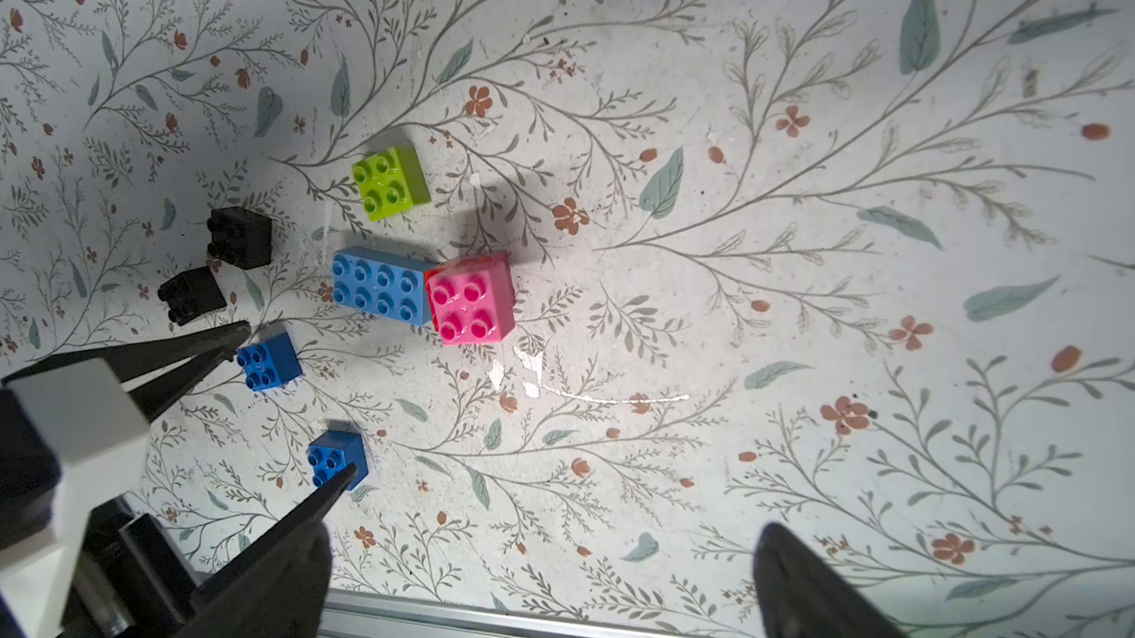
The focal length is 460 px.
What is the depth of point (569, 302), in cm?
25.8
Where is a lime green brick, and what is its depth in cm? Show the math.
Location: (391, 182)
Endpoints: (360, 192), (421, 171)
Apparent size = √((421 - 360)² + (192 - 171)²) = 65 px
Physical size ≈ 3.7 cm
Depth = focal length · physical size / apparent size = 460 · 3.7 / 65 = 26.2 cm
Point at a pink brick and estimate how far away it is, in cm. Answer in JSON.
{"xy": [468, 287], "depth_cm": 20.7}
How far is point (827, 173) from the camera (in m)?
0.203
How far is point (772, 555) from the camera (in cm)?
8.9
